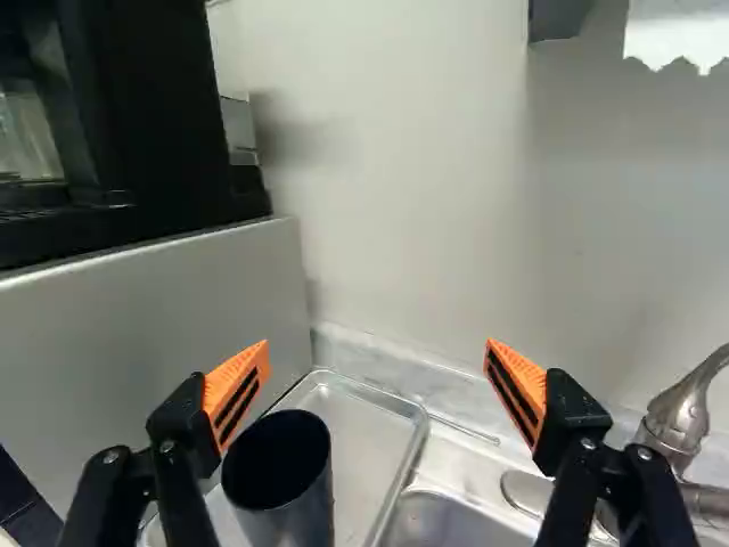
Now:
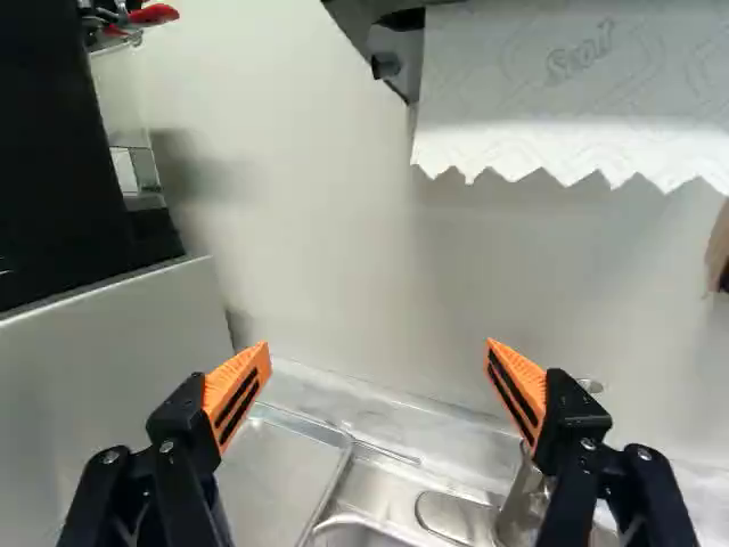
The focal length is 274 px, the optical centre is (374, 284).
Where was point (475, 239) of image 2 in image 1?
[594, 197]
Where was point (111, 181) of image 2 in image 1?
[220, 130]
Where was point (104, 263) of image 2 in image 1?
[211, 212]
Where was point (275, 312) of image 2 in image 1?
[349, 280]
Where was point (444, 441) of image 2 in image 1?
hidden
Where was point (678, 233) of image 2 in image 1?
out of view
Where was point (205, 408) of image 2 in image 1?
on the gripper
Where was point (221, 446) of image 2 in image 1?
on the gripper
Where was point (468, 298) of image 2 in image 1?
[577, 264]
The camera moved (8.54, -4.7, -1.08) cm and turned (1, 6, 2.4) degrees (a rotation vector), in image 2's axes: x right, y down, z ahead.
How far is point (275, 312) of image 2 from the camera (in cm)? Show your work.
Match in image 1: (349, 280)
Lens distortion: small
Without the rotation = (349, 280) rotated by (-1, -6, -2.4) degrees = (320, 286)
Parallax in x = 320 - 275 = 45 px
Pixels from centre = 320 - 374 = -54 px
Depth = (focal length · move right - pixels from centre · move ahead) / parallax = (274 · 8.54 - (-54) · (-1.08)) / 45 = (2339.96 - 58.32) / 45 = 2281.64 / 45 = 50.7 cm
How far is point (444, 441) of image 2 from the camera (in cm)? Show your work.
Match in image 1: hidden, so can't triangulate
Estimated depth ≈ 43.9 cm
